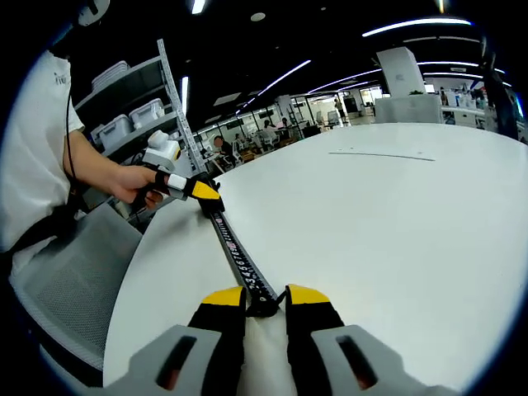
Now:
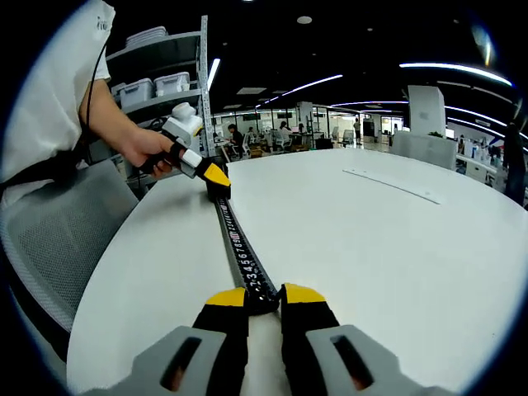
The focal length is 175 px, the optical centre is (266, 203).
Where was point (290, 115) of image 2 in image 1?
[271, 112]
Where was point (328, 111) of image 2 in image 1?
[307, 99]
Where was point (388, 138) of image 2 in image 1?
[372, 109]
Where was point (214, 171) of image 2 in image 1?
[201, 188]
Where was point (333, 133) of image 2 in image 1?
[317, 118]
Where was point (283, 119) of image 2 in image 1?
[265, 118]
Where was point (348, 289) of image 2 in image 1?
[349, 275]
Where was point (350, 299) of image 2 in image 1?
[353, 286]
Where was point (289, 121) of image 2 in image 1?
[271, 119]
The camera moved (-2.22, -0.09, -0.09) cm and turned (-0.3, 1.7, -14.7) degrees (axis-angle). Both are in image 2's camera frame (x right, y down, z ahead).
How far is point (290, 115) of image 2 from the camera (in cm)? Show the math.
Same point in image 1: (271, 112)
Lens distortion: too large to triangulate
Depth by eye ≈ 543.3 cm
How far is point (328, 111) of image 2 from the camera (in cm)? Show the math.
Same point in image 1: (307, 99)
Lens distortion: too large to triangulate
Depth by eye ≈ 522.9 cm
